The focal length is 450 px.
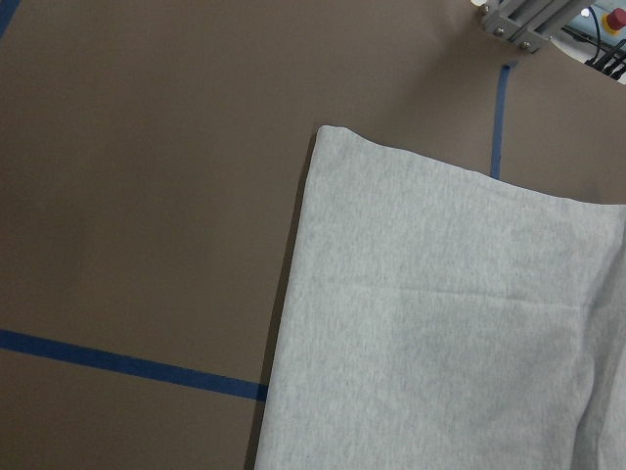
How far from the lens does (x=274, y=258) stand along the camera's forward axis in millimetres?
319

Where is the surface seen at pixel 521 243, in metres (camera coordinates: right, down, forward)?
(0.183, 0.005, 0.400)

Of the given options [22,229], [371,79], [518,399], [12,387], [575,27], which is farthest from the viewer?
[575,27]

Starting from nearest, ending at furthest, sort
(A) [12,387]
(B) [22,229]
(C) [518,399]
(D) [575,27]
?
1. (A) [12,387]
2. (B) [22,229]
3. (C) [518,399]
4. (D) [575,27]

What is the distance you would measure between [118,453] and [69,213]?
0.477ft

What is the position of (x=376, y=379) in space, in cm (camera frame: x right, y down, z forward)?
(4.4, 9.9, 31.8)

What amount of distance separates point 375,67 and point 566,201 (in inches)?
8.75

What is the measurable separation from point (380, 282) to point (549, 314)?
0.16 m

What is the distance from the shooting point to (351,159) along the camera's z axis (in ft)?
1.18

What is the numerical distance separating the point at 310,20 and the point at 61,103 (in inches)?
8.17

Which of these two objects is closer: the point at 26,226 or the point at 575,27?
the point at 26,226

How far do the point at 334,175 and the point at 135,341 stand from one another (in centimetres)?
18.2

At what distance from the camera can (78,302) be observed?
0.889ft

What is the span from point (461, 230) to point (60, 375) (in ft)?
1.01

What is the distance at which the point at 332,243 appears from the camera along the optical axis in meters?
0.34

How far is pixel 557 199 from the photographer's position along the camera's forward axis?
42.9 cm

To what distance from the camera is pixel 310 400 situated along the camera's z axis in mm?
291

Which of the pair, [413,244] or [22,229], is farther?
[413,244]

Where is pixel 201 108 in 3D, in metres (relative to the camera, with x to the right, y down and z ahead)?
(-0.081, -0.094, 0.329)

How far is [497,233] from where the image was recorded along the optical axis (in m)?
0.39

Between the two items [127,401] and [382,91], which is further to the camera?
[382,91]

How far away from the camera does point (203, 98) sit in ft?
1.09

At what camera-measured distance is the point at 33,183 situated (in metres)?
0.28
